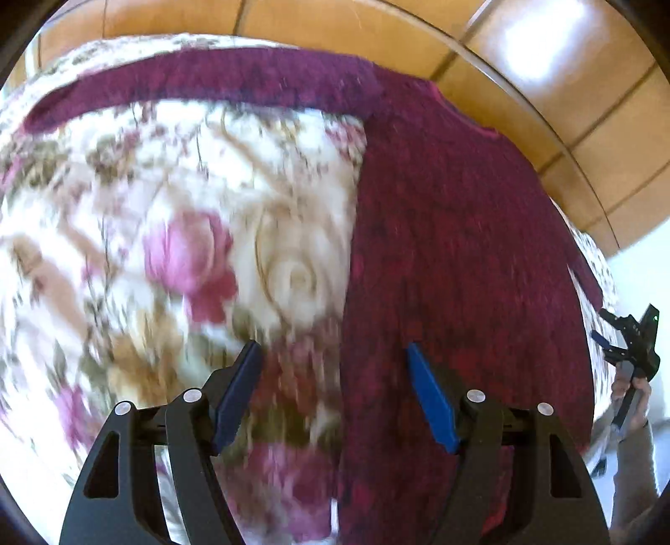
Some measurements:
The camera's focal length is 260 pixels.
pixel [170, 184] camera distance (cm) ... 13.7
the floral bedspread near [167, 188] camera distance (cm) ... 13.5
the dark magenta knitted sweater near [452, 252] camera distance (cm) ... 18.3
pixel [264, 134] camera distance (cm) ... 18.7
